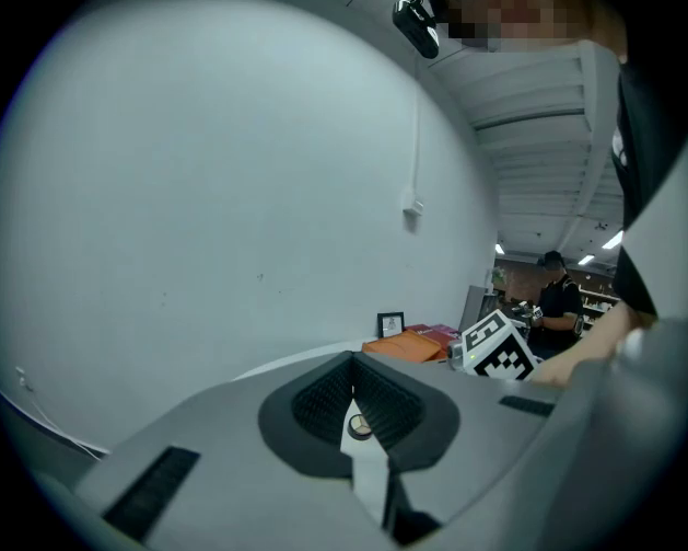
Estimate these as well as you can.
more distant of point (x=411, y=319) / point (x=417, y=382) = Point (x=411, y=319)
extra camera distance point (x=388, y=242) compared to point (x=220, y=210) = 290 mm
range to point (x=272, y=148) = 353 mm
camera proximity point (x=478, y=148) vs point (x=312, y=224) = Point (x=312, y=224)
direct distance point (x=220, y=210)–point (x=312, y=224) = 241 mm
